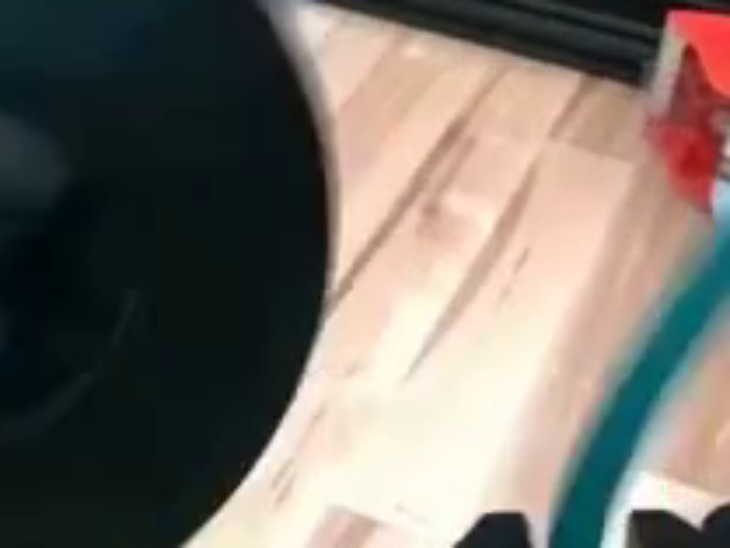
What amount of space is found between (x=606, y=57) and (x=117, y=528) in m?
0.496

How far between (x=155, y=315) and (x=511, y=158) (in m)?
0.431

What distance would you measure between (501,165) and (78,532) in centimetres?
42.8

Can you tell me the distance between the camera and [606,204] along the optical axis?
1.604 ft

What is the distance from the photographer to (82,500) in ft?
0.304

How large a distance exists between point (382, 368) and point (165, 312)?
33.0cm

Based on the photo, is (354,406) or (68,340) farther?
(354,406)

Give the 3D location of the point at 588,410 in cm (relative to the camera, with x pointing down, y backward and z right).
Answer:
(5.0, -40.4, 8.1)

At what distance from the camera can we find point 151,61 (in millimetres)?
88

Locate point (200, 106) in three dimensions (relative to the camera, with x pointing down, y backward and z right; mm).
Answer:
(-13, -90, -13)

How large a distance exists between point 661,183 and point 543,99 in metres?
0.077

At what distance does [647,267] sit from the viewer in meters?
0.459

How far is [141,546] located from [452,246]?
37.7 cm

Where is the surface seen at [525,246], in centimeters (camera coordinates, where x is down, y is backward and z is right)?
(-1.1, -46.9, 6.7)

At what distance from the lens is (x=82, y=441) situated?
0.091 meters

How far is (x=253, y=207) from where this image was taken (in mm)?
95

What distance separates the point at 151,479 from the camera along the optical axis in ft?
0.317

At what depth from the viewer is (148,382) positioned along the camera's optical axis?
0.308 feet

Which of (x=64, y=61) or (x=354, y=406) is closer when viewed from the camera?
(x=64, y=61)

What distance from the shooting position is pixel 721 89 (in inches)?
17.87
